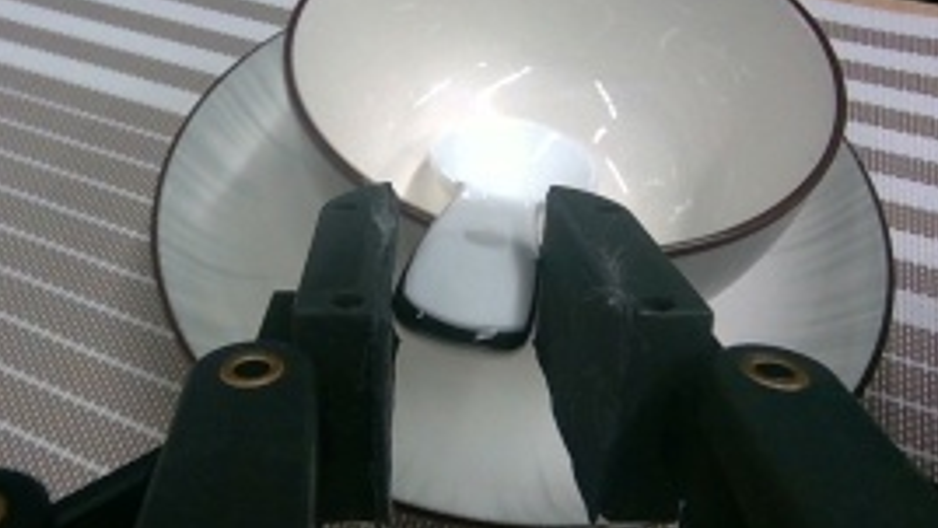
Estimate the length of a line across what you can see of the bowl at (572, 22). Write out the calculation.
Physical span ≈ 11.3 cm
Edges: (300, 4), (836, 154)
Span in the image = √((836 − 300)² + (154 − 4)²) = 557 px
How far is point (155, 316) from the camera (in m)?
0.21
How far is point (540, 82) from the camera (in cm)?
20.3
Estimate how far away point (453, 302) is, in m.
0.09
